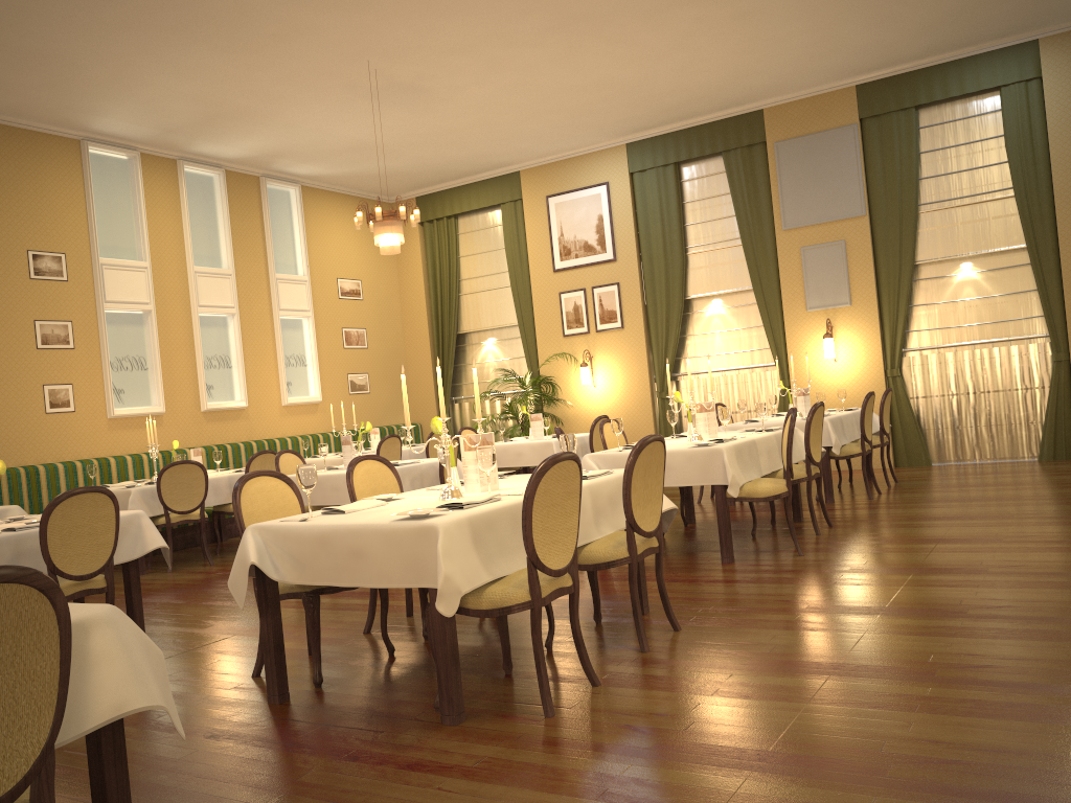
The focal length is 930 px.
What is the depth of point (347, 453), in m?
7.64
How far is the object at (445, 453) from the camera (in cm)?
442.4
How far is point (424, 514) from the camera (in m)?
3.54
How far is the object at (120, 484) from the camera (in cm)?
870.5
